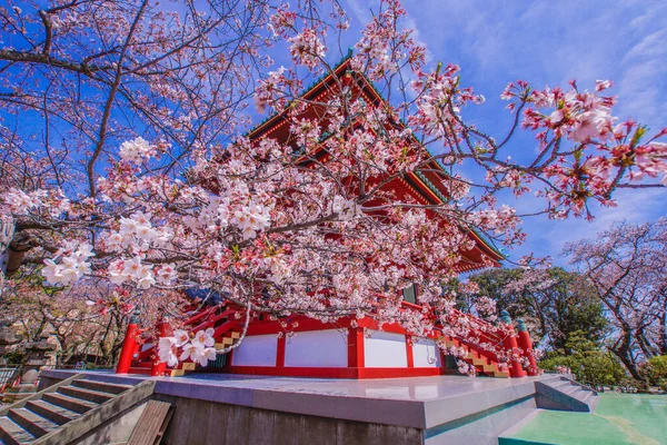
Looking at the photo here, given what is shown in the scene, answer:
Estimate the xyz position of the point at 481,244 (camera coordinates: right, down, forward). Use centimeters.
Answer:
(513, 75, 1040)

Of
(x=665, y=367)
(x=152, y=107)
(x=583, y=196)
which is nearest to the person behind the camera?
(x=583, y=196)

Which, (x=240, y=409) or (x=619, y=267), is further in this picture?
(x=619, y=267)

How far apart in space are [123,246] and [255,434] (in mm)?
2775

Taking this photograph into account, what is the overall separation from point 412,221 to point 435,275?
7.57 feet

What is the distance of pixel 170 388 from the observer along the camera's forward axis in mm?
5059

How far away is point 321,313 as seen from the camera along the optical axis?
217 inches

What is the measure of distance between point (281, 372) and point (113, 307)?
5195mm

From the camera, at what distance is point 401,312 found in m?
7.39

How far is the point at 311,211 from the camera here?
557 cm

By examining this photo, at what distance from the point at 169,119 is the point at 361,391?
512 centimetres

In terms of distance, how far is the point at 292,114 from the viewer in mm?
4391

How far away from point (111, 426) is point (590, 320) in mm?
28422

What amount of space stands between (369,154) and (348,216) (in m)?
0.75

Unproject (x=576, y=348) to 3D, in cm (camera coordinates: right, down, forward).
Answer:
(1308, 679, 1619)

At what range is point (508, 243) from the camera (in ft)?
15.3

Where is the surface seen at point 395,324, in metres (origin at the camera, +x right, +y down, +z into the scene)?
(1.57, 2.58, 7.63)

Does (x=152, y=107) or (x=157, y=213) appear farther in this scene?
(x=152, y=107)

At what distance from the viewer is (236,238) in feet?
12.0

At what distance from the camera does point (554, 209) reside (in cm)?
298

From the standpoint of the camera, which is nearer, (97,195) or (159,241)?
(159,241)

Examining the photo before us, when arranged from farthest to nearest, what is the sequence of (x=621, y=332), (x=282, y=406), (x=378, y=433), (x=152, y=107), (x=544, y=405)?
(x=621, y=332), (x=544, y=405), (x=152, y=107), (x=282, y=406), (x=378, y=433)

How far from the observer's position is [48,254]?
18.8 feet
